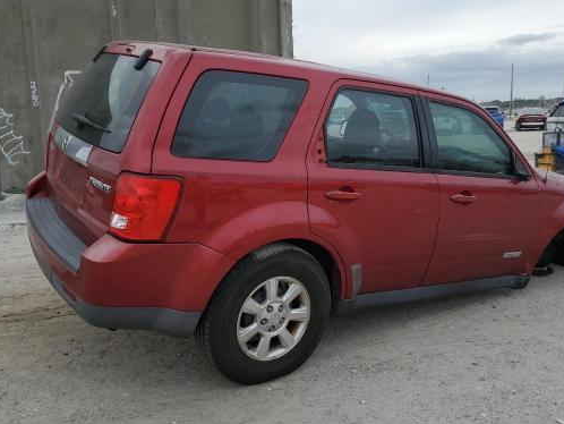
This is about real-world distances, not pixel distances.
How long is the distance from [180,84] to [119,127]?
39 cm

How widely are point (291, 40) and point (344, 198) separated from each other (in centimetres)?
720

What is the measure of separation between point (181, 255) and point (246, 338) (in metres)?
0.60

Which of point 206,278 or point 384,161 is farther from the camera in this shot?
point 384,161

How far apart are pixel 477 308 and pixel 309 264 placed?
1.87 meters

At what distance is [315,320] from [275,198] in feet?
2.49

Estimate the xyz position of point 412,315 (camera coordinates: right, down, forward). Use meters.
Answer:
(0.97, 0.77, 4.17)

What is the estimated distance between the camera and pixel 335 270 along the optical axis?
331cm

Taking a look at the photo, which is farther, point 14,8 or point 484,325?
point 14,8

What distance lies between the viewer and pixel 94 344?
11.9 feet

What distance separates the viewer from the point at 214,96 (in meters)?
2.85

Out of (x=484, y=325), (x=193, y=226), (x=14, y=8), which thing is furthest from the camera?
(x=14, y=8)

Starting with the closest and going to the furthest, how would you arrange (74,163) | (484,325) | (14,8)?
(74,163), (484,325), (14,8)

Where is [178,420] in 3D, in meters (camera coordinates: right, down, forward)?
(-0.51, 1.02, 2.81)

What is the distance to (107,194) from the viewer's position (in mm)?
2800

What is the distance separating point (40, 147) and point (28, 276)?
4202mm

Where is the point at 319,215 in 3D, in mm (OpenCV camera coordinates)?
(210, 22, 3116)

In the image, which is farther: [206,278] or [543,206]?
[543,206]

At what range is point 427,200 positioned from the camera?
358 cm

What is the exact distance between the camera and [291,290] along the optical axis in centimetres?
308

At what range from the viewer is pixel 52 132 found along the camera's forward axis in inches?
148

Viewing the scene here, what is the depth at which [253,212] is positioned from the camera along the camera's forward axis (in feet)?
9.46

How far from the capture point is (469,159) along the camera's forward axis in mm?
3919
